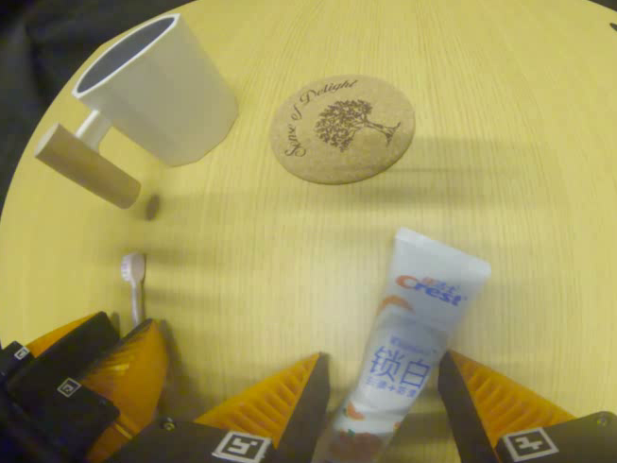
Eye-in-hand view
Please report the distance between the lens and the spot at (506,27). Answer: The depth is 19.0 cm.
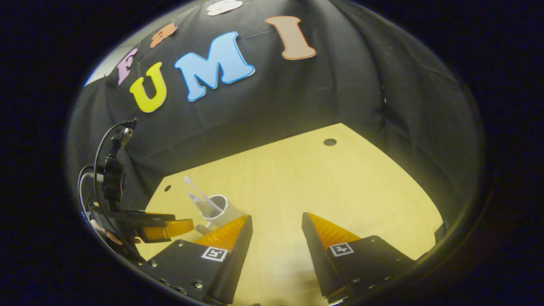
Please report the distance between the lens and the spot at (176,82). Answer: The depth is 47.2 cm.
